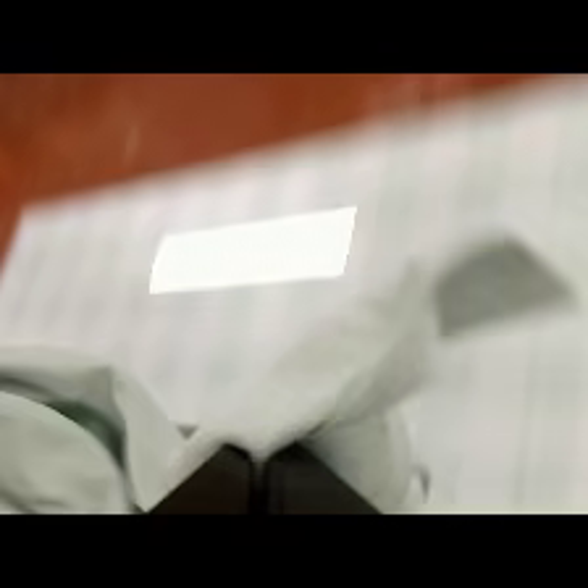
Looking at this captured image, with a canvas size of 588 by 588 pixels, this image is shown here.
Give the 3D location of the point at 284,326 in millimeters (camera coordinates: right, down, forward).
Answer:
(28, 0, 573)

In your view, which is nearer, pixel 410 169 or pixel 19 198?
pixel 410 169

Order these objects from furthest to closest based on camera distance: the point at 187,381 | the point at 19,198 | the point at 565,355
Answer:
the point at 19,198, the point at 187,381, the point at 565,355

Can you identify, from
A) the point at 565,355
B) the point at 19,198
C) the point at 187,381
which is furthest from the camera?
the point at 19,198

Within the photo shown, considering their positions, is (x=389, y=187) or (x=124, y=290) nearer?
(x=389, y=187)

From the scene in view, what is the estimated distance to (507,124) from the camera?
51.0cm

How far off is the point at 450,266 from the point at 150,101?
0.491m

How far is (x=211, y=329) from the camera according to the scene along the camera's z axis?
0.626 meters

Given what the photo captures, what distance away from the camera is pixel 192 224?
2.323 feet

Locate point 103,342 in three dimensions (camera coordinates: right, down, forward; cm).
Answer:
(-17.7, 1.9, 70.2)

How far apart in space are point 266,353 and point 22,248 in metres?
0.496

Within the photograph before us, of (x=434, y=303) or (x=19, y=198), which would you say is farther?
(x=19, y=198)

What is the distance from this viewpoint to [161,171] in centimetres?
78.8

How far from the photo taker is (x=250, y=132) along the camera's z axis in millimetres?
712

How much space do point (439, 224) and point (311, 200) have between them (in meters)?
0.143

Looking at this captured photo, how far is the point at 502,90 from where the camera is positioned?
0.543 m

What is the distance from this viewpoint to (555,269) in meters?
0.454

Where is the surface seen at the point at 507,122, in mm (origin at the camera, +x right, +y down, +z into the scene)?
(215, -175, 515)

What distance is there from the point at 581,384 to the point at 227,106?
0.510m

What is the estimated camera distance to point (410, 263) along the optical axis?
1.717 feet

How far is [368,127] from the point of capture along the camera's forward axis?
0.617m

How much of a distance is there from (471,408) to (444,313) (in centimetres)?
8.1

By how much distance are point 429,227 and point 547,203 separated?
0.305 ft
